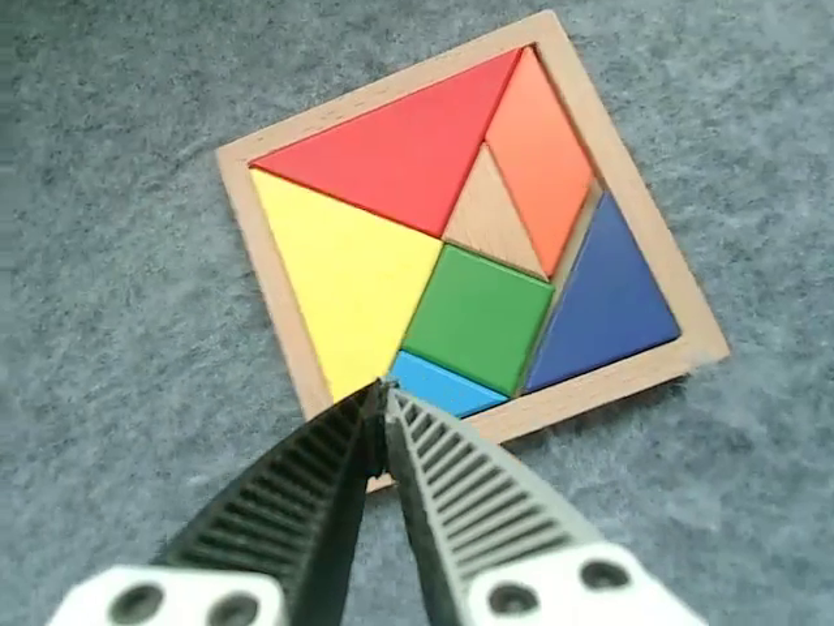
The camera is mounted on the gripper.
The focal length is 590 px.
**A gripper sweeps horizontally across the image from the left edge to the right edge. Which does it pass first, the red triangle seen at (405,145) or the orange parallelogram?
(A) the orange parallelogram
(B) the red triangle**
B

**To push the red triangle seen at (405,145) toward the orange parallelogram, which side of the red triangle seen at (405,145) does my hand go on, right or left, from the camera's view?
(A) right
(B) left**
B

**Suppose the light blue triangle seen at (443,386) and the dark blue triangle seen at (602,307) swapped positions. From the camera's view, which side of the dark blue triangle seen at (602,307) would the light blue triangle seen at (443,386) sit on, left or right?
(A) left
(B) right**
B

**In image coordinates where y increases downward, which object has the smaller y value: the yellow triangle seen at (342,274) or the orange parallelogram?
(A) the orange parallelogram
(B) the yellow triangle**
A

